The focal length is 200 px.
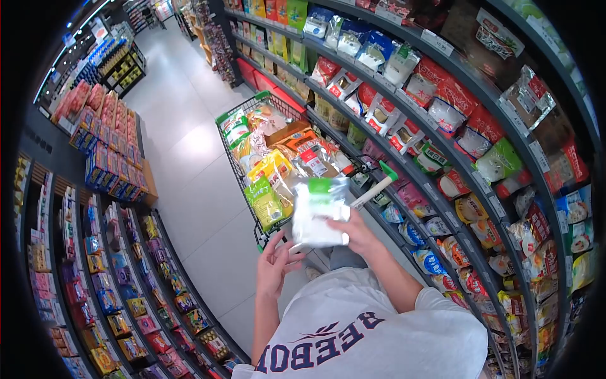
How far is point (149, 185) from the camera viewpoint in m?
1.534

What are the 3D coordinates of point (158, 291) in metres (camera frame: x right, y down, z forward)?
(-1.084, 0.666, 0.951)

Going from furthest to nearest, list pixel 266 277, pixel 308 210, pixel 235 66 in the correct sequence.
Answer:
pixel 235 66 > pixel 308 210 > pixel 266 277

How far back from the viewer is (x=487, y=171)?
493mm

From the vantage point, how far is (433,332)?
16.4 cm

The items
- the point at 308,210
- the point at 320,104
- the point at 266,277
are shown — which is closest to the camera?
the point at 266,277

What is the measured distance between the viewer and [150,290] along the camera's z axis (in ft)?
3.014

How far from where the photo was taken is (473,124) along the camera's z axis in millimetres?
465

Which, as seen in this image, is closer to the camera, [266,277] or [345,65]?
[266,277]

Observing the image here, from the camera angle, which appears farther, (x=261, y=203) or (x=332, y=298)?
(x=261, y=203)

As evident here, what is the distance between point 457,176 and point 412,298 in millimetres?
647

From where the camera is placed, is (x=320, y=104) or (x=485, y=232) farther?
(x=320, y=104)

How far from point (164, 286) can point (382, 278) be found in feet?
5.095

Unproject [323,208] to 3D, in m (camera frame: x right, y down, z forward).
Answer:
(0.031, 0.024, 0.464)

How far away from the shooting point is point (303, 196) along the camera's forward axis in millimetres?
471

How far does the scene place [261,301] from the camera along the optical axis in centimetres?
38.1

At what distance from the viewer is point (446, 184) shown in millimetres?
752

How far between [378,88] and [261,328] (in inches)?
35.26

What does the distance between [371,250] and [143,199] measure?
6.697 ft

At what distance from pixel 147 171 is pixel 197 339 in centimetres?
182.7

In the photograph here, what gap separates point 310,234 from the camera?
0.444 m

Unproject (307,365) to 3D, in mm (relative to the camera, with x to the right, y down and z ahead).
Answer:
(-3, 258, 218)

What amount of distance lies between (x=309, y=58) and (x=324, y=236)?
3.632ft
